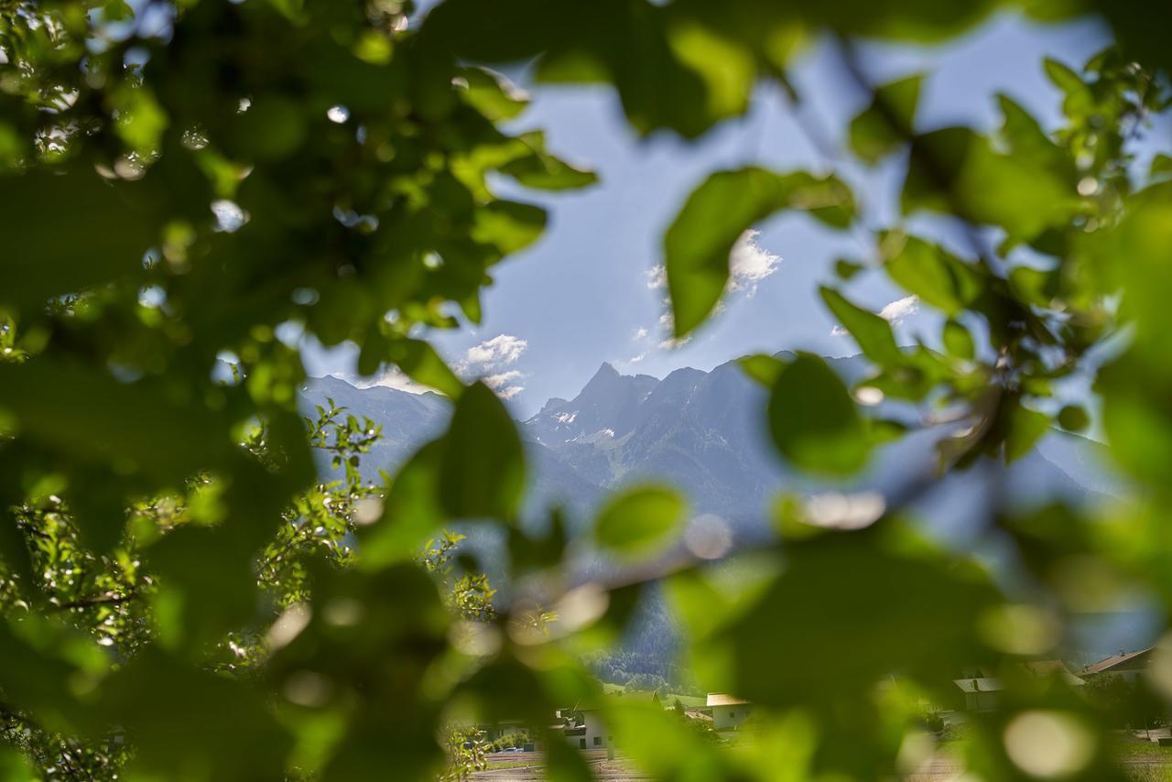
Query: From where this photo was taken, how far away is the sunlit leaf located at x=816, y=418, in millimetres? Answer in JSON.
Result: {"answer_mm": 286}
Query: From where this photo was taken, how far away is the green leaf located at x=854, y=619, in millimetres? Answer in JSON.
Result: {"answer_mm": 203}
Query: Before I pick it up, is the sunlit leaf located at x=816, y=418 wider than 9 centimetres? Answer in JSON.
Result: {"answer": false}
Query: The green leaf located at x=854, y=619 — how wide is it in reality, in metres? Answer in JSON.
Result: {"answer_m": 0.039}
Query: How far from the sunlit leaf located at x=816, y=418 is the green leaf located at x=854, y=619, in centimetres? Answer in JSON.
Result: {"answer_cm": 9.4}
